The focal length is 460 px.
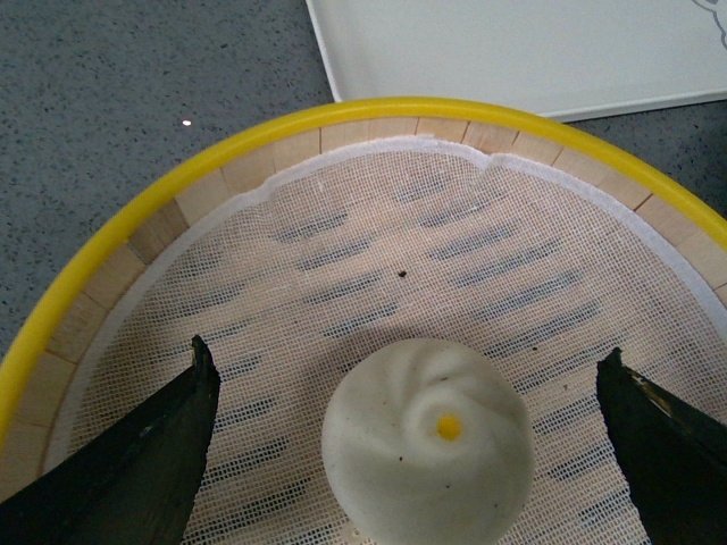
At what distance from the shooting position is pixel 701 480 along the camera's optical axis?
0.236 ft

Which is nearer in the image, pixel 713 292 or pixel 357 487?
pixel 357 487

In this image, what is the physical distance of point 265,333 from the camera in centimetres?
15.0

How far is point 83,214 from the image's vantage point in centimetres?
20.1

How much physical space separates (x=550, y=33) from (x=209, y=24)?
0.669ft

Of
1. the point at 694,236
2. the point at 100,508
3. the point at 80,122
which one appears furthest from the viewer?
the point at 80,122

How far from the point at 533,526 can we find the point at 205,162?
143mm

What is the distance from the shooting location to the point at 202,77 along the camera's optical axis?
237mm

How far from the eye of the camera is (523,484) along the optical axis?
10.9 centimetres

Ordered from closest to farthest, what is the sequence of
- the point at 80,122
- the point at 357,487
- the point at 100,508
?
the point at 100,508 → the point at 357,487 → the point at 80,122

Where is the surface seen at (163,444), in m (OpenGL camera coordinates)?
(-0.033, -0.028, -0.075)

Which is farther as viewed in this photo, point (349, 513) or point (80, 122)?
point (80, 122)

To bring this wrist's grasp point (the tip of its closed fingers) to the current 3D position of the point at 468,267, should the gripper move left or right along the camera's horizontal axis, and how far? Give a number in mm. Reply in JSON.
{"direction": "right", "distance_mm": 30}

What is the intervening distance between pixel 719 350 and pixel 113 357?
189 mm

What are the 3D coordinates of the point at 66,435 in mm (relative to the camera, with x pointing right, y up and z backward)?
(-79, -41, -119)

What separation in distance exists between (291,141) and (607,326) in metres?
0.126

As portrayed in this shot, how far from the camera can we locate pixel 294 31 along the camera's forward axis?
0.258 metres

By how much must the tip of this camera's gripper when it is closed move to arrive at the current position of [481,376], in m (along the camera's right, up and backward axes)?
(0.022, -0.004, -0.016)

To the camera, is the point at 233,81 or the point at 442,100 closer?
the point at 442,100

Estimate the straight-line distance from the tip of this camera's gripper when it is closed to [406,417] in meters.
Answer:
0.014

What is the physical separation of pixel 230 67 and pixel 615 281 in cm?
21.4

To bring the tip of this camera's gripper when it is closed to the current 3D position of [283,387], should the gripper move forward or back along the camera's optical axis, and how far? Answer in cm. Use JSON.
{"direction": "forward", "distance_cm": 4.1}

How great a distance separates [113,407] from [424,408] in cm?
9.0

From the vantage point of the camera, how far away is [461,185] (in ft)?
0.570

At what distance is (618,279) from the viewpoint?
163 millimetres

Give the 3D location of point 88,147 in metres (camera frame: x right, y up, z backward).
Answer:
(-0.133, 0.064, -0.217)

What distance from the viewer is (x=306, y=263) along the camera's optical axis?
0.529 feet
